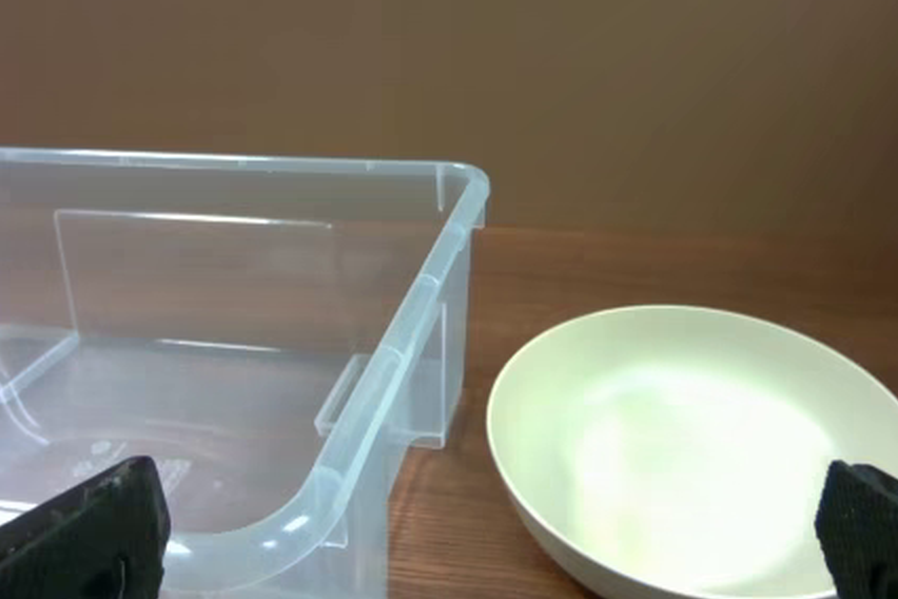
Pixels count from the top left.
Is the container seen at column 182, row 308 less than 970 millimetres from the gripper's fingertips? yes
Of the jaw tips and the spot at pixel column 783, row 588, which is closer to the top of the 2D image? the jaw tips
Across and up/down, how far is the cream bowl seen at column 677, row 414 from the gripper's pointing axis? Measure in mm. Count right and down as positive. 95, 183
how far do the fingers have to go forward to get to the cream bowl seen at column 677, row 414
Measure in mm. 246
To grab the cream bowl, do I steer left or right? right
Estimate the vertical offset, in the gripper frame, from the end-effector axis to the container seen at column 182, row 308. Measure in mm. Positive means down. 157
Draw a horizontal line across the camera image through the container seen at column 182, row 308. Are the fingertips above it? no
